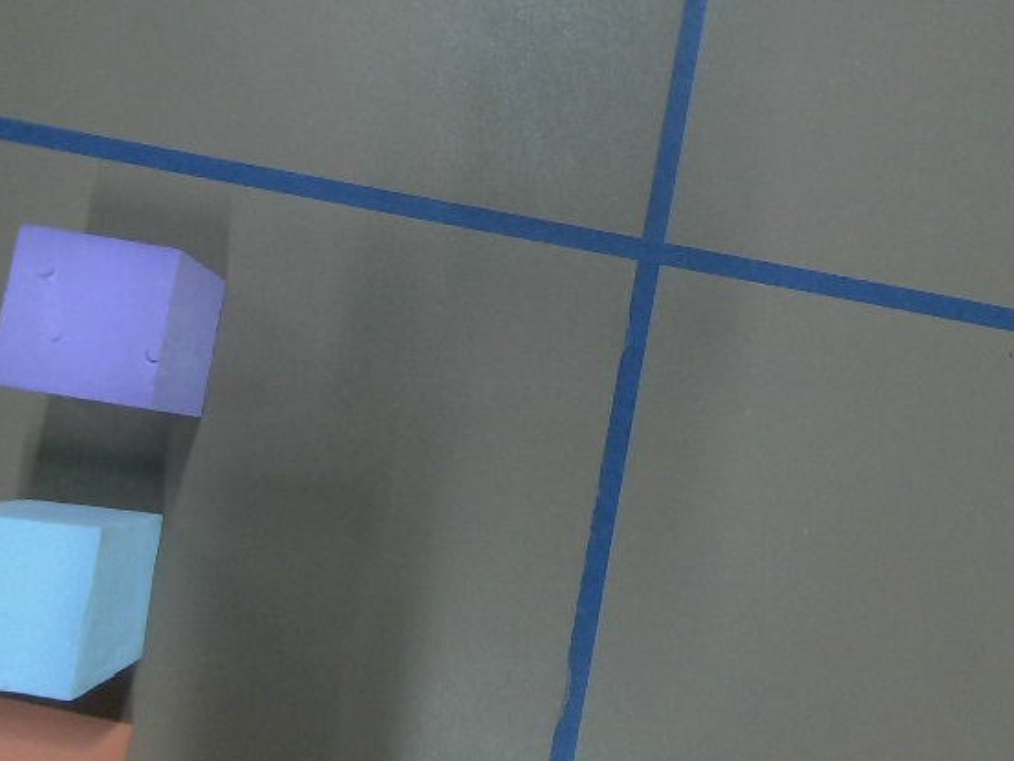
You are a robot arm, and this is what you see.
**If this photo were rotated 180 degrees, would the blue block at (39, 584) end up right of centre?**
Yes.

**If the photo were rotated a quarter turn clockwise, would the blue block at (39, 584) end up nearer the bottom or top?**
Top.

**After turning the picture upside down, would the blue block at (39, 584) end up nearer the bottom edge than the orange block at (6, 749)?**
Yes.

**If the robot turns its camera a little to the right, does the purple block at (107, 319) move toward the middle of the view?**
No.

